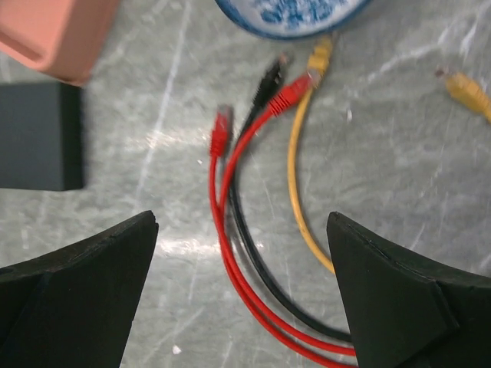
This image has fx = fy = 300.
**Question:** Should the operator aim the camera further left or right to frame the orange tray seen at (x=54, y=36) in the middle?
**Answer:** left

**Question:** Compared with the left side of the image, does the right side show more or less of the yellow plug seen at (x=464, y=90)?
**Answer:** more

